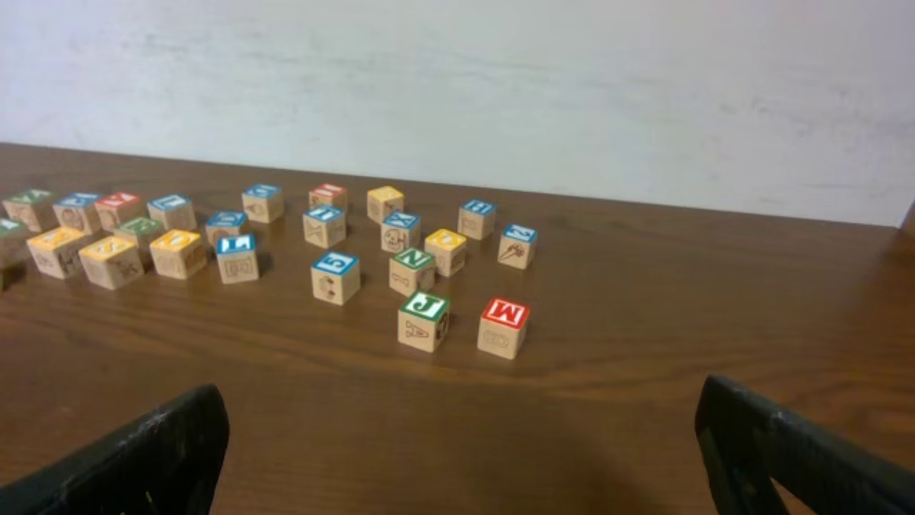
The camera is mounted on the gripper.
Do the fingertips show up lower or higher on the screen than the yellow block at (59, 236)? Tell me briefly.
In the picture, the fingertips appear lower than the yellow block at (59, 236).
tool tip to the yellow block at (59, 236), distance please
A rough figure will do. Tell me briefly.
Approximately 0.45 meters.
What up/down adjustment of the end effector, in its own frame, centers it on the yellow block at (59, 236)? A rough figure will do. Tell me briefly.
Move 0.08 meters down.
